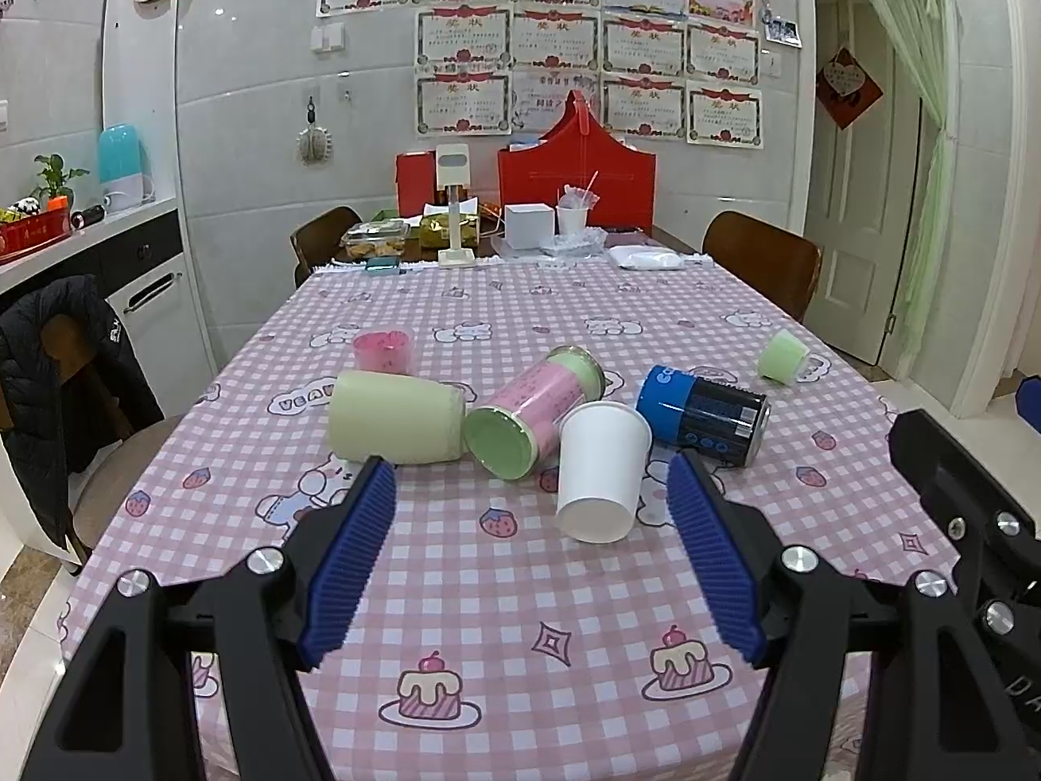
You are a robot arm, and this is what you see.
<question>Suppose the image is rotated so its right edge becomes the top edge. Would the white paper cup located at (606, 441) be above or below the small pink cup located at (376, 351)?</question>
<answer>above</answer>
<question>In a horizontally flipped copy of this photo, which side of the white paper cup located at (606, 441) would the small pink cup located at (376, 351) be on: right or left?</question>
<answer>right</answer>
